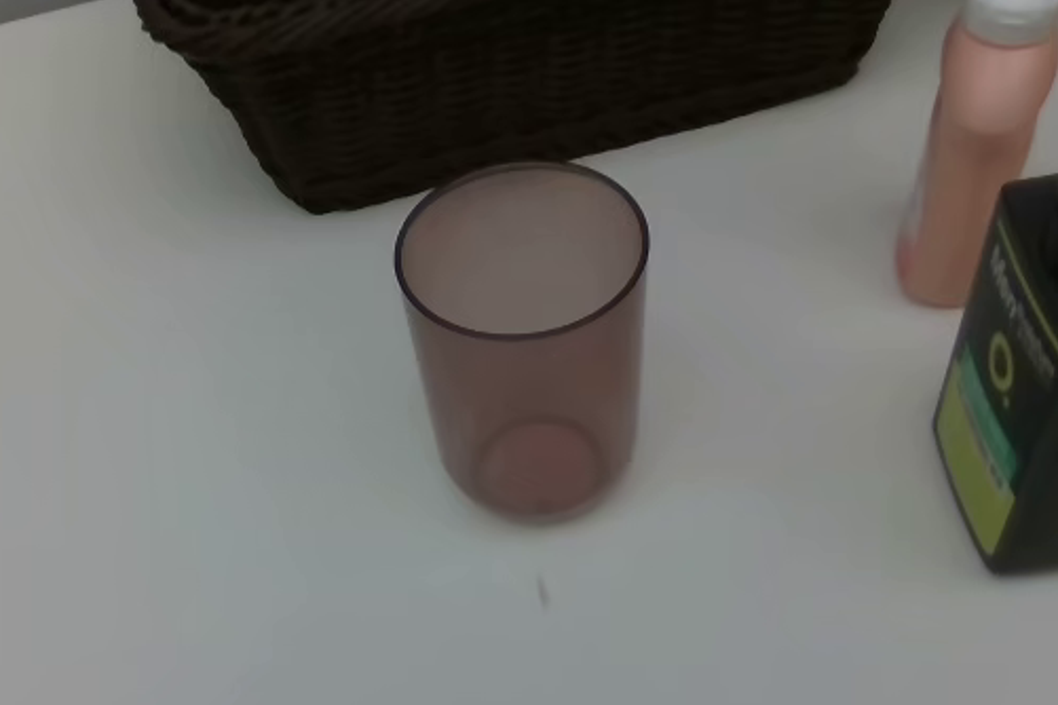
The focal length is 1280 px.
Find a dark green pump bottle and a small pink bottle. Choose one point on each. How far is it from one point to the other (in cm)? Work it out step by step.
Dark green pump bottle: pixel (1021, 393), depth ≈ 32.2 cm
Small pink bottle: pixel (978, 161), depth ≈ 38.2 cm
Offset in the image plane ≈ 7.5 cm
Depth offset = 38.2 − 32.2 = 6.0 cm
Distance = √(offset in the image plane² + depth offset²) = √(7.5² + 6.0²) = 9.6 cm
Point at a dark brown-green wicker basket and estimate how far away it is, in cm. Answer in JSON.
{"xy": [535, 77], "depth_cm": 45.2}
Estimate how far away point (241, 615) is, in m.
0.390
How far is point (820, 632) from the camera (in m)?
0.369
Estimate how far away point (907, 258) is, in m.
0.431
